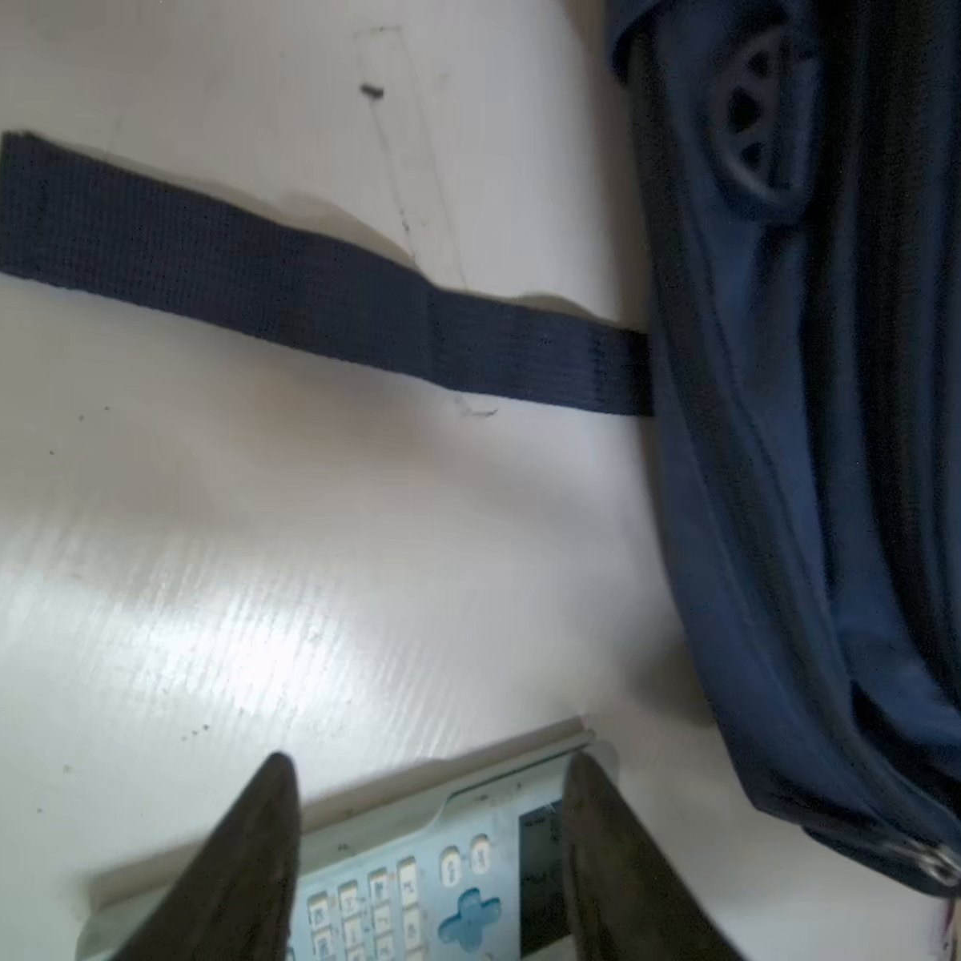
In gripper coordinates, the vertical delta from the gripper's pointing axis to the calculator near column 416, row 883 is 0.099 m down.
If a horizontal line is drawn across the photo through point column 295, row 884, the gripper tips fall above it.
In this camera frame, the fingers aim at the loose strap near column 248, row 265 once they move up.
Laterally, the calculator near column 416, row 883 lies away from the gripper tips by 0.005 m left.
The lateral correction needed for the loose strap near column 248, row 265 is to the left.
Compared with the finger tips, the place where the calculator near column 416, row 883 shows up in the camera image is lower.
